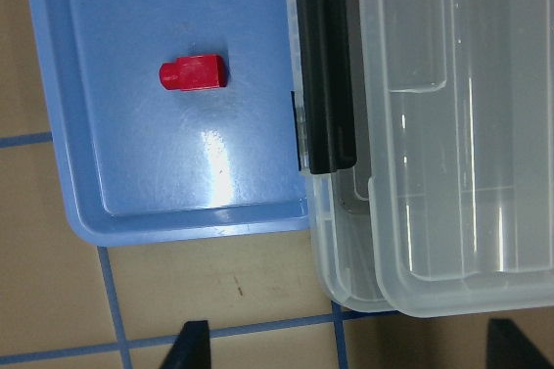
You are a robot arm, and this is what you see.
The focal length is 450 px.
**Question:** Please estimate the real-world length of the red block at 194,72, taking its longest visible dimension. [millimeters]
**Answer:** It measures roughly 61 millimeters.

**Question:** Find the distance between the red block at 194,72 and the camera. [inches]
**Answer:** 16.9 inches.

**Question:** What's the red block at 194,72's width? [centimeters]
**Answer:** Approximately 3.2 centimeters.

